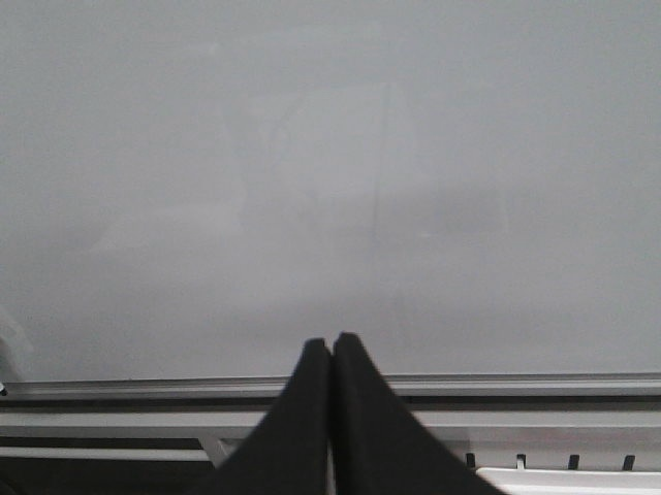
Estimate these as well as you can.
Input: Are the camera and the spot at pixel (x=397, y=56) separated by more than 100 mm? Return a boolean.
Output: True
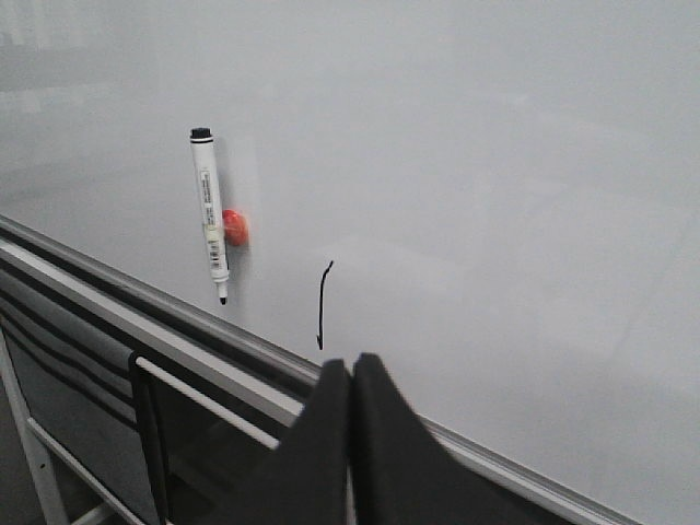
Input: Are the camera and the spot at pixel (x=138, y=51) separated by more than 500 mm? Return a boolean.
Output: False
